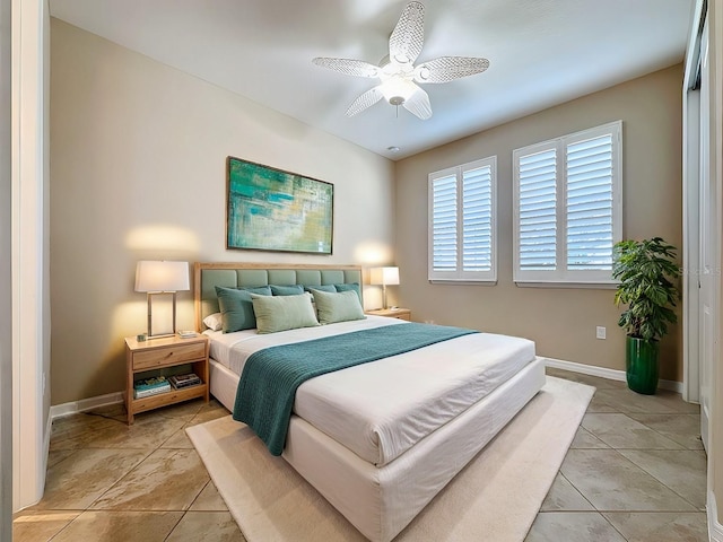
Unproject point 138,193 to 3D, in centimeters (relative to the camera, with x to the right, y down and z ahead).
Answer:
(-194, -67, 271)

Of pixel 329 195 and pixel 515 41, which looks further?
pixel 329 195

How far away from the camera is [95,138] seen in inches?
98.6

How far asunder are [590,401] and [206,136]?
4.31 metres

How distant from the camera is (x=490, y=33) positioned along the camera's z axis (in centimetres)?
243

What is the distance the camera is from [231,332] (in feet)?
9.28

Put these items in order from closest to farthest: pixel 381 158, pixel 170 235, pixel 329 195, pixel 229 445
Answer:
pixel 229 445 → pixel 170 235 → pixel 329 195 → pixel 381 158

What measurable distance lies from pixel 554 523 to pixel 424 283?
11.7ft

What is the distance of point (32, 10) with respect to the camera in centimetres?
157

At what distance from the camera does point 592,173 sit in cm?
325

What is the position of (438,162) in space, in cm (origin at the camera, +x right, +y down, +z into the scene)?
(115, -163, 464)

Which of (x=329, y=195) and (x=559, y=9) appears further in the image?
(x=329, y=195)

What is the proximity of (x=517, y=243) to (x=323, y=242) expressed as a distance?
2437mm

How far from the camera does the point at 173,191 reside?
9.56 ft

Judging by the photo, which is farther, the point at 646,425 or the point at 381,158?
the point at 381,158

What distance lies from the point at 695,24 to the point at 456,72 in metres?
1.58

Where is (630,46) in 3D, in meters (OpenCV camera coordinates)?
(2.24, -1.86, 2.59)

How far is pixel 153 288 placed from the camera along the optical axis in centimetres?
245

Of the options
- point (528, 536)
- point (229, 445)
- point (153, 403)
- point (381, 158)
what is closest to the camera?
point (528, 536)

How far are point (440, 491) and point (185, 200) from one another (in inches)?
122

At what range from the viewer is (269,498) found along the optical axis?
1.56m

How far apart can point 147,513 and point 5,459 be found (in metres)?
1.24

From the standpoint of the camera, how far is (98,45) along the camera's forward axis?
2.51 meters
